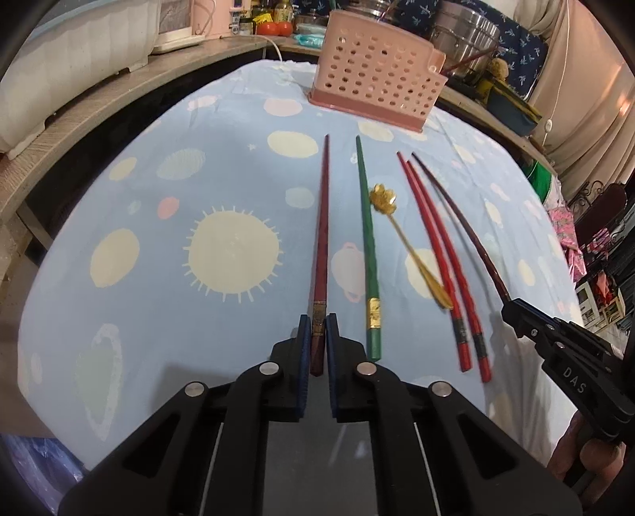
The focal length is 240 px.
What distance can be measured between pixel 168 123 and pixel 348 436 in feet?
1.131

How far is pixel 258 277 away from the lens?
14.7 cm

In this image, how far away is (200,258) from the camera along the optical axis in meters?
0.145

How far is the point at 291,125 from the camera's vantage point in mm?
248

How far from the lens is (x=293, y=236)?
0.169 metres

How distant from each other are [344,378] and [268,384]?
2.5 cm

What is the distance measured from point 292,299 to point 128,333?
107 mm

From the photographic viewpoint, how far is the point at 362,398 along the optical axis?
6.6 centimetres

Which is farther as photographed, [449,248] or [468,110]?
[468,110]

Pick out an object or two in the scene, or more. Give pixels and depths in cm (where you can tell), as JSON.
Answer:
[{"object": "pink perforated plastic utensil basket", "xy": [377, 93], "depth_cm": 27.5}, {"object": "counter", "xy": [99, 97]}, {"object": "gold band", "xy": [374, 313]}, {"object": "flower-shaped bowl", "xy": [401, 234], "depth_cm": 19.2}]

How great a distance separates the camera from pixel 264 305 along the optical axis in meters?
0.139

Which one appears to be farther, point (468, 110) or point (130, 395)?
point (468, 110)

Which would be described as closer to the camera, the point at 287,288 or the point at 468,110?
the point at 287,288

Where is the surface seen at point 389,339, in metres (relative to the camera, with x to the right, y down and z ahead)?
(0.045, 0.052, 0.143)

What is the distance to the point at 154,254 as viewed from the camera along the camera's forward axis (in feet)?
0.455

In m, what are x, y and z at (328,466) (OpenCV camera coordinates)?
(0.006, 0.112, 0.095)

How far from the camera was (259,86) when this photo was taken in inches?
11.84

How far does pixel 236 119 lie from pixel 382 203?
19.1 cm
